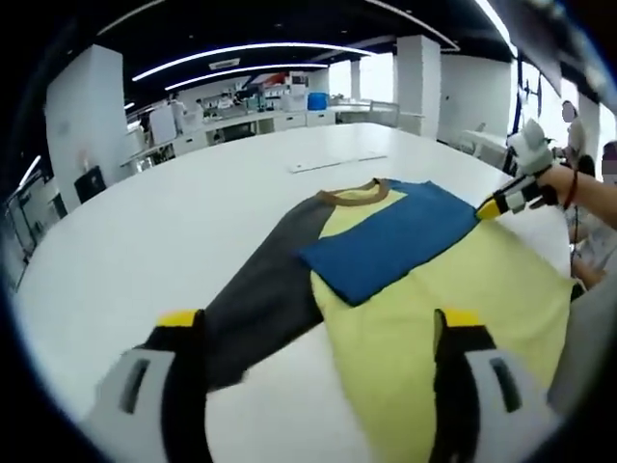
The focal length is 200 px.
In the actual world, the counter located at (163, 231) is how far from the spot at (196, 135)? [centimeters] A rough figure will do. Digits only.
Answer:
205
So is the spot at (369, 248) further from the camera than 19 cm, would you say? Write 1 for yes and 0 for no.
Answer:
1
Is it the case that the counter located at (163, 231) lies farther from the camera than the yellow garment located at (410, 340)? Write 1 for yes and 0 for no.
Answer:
1
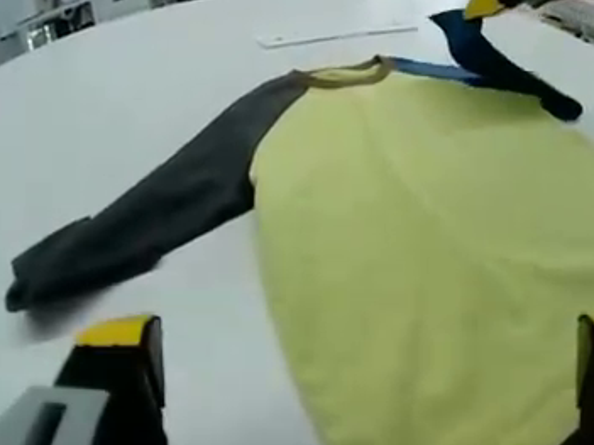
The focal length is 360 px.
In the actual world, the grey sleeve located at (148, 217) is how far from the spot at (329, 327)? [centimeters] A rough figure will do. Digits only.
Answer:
16
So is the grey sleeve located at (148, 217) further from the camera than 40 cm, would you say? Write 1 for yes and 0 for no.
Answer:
0
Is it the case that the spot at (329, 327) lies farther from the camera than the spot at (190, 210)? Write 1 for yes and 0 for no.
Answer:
0
